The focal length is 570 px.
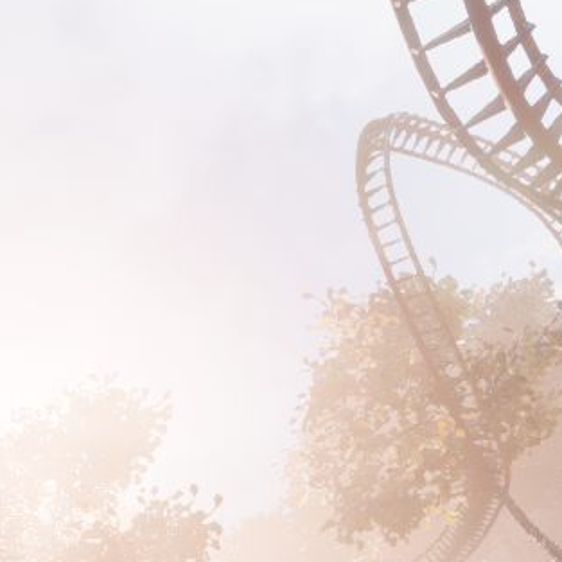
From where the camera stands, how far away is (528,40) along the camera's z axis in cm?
1181

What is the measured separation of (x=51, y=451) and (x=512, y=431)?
2829cm

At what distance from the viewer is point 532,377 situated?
108 feet

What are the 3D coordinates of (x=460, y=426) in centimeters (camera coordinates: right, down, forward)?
(878, 712, 2807)

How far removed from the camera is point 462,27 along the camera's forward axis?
1083 cm

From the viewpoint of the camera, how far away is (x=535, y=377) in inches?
1301

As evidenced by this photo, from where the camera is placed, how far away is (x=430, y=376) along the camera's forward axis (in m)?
28.6

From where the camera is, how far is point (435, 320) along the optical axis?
33.5m

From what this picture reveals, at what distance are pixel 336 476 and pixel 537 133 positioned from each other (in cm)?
2841

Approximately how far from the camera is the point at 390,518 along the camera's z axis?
3204 cm

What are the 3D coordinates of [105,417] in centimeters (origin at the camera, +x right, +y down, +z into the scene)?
(-702, 546, 2297)

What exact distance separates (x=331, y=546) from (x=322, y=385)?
33860 millimetres

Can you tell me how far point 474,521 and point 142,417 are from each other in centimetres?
2227

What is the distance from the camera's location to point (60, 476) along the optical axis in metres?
21.7

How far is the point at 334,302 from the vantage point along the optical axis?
126 feet

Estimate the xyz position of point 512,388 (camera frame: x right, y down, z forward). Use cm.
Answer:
(1217, 568, 3016)
